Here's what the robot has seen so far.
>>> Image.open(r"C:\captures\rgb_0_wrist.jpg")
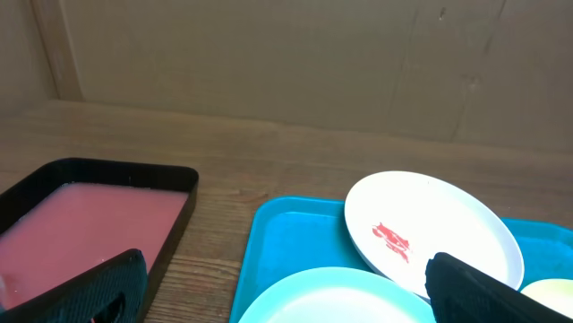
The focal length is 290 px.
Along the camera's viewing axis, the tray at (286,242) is 0.323 meters out.
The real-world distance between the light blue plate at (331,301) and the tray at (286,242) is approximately 0.082 meters.
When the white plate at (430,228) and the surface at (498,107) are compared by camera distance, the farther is the surface at (498,107).
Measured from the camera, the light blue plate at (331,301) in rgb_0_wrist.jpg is 0.262 meters away.
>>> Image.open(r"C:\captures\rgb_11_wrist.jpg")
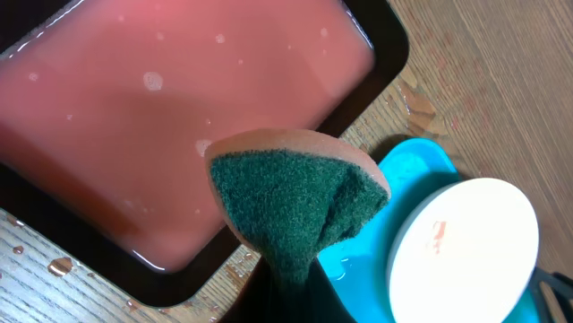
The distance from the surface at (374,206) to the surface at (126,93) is 0.186 meters.
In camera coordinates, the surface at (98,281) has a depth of 0.206 meters.
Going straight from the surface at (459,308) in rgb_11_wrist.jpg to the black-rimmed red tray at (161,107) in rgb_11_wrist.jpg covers 0.367 meters.
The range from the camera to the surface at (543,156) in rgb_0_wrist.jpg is 0.572 meters.
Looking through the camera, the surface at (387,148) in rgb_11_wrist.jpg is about 0.284 meters away.
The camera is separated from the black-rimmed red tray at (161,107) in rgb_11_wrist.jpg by 0.205 meters.
